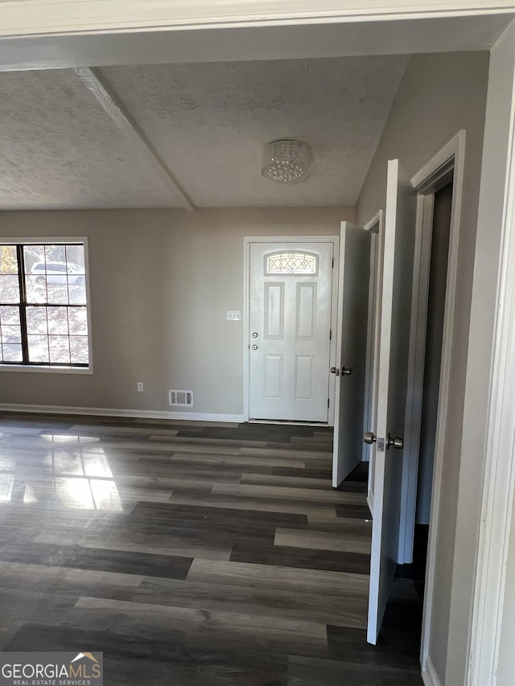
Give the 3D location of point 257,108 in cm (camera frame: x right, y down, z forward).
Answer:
(0, -147, 227)

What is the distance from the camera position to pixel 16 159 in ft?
9.74

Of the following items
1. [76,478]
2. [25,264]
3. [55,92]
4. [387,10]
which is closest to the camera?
[387,10]

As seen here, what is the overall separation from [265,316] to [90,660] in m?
3.08

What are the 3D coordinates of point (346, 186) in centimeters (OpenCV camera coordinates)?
(82, -145, 333)

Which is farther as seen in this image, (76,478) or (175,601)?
(76,478)

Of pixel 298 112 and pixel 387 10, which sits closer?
pixel 387 10

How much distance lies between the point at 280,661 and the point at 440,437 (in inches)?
43.3

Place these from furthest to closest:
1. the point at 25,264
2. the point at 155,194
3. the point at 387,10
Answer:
the point at 25,264, the point at 155,194, the point at 387,10

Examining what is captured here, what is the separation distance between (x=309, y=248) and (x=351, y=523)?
2.65 metres

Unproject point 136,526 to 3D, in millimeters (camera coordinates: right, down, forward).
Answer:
(-764, 1157, 2279)

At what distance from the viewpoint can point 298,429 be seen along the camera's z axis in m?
3.95

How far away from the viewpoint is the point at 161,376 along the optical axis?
4.23 metres

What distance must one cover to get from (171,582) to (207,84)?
271cm

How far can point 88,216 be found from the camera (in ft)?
13.5

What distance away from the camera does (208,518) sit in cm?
236

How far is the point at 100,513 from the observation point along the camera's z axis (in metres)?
2.42

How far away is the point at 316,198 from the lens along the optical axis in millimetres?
3602

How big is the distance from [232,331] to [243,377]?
1.76ft

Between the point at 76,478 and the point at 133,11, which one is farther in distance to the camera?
the point at 76,478

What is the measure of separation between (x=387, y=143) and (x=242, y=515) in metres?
2.59

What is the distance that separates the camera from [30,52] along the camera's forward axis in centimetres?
91

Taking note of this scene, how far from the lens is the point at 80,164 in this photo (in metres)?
3.07
